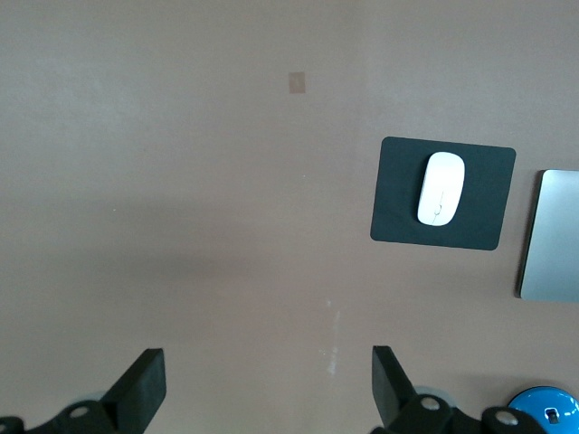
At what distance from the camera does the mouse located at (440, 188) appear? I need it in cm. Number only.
52.0

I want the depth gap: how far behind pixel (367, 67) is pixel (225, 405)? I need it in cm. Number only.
11.2

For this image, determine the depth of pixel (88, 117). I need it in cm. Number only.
53.0

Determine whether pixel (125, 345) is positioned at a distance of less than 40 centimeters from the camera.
No

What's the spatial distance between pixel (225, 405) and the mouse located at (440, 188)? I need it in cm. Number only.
51.9

